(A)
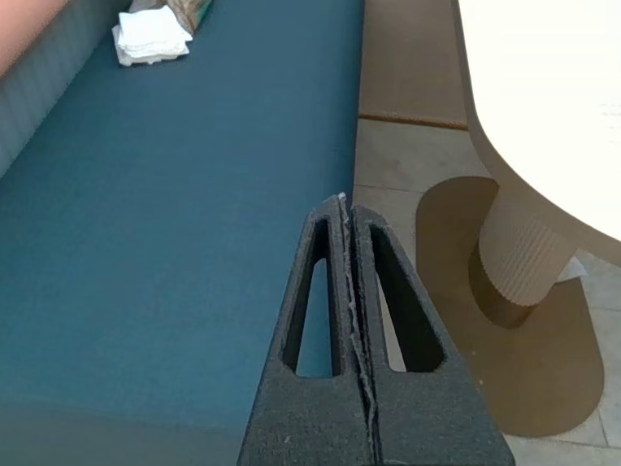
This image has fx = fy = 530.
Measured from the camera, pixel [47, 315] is 24 inches away.
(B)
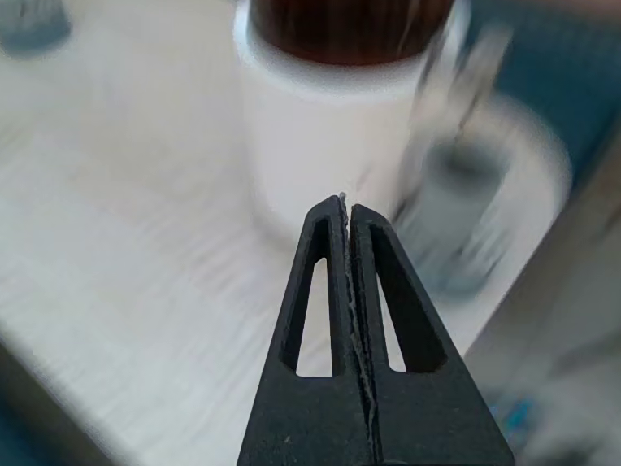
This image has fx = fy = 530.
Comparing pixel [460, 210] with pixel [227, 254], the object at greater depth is pixel [227, 254].
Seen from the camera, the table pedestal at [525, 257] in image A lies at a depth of 38 inches.
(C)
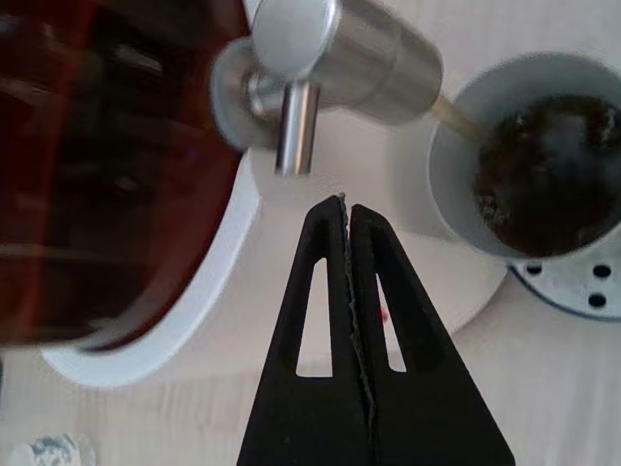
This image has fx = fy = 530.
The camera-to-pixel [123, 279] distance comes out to 7 inches.
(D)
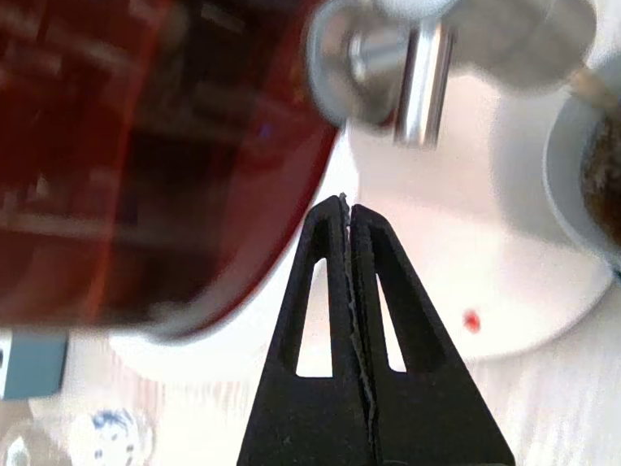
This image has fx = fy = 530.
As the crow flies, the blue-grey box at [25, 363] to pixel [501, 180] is 33 inches.
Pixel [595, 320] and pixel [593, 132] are 6 inches apart.
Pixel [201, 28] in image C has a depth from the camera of 7 inches.
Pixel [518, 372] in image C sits 13 inches from the camera.
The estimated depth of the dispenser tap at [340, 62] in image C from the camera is 5 inches.
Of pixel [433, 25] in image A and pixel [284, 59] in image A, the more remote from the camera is pixel [433, 25] in image A.
